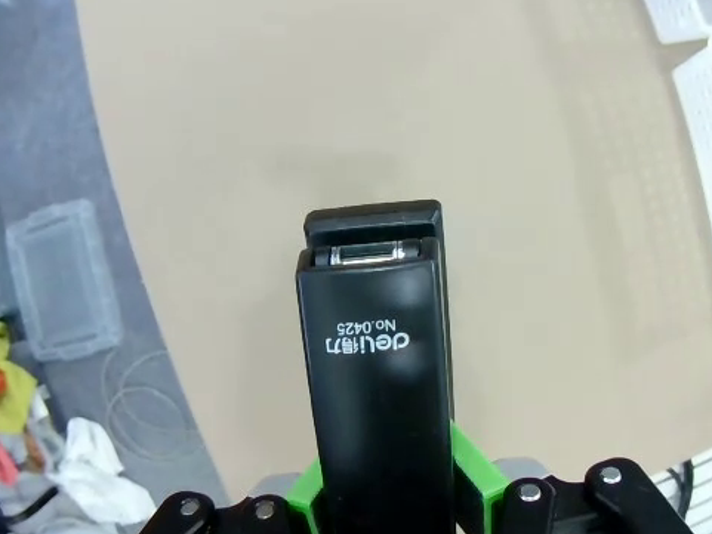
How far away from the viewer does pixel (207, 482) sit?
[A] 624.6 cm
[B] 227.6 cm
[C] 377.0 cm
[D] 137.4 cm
[D] 137.4 cm
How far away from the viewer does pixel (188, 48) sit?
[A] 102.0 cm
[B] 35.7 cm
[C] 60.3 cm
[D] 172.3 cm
[B] 35.7 cm
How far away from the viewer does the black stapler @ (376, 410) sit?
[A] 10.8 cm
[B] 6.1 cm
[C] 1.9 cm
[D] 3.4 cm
[A] 10.8 cm
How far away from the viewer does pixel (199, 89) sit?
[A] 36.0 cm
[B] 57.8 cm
[A] 36.0 cm
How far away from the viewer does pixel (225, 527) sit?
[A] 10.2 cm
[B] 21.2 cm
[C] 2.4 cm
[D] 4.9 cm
[A] 10.2 cm
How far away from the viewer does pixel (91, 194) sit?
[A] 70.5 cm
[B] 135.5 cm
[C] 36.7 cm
[B] 135.5 cm
